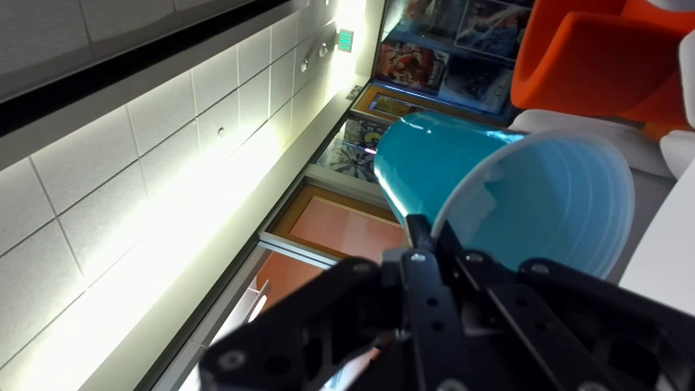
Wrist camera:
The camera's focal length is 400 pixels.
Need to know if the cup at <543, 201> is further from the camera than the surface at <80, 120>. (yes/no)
no
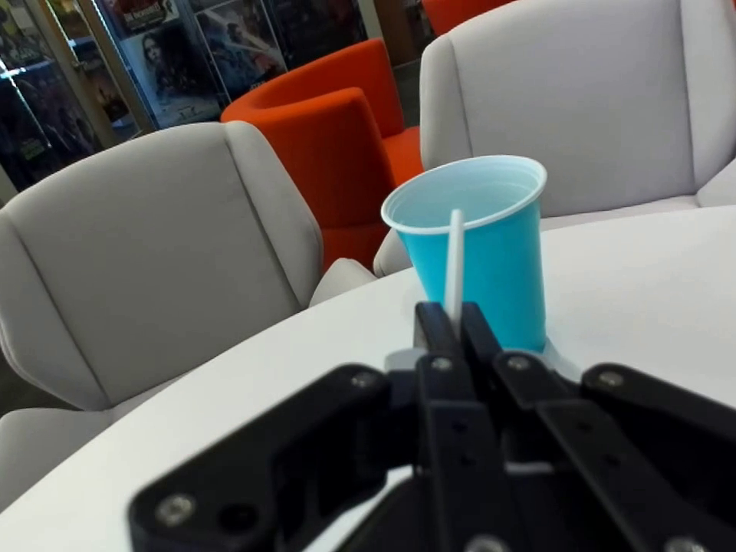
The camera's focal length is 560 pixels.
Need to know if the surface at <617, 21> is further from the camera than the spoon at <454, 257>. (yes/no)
yes
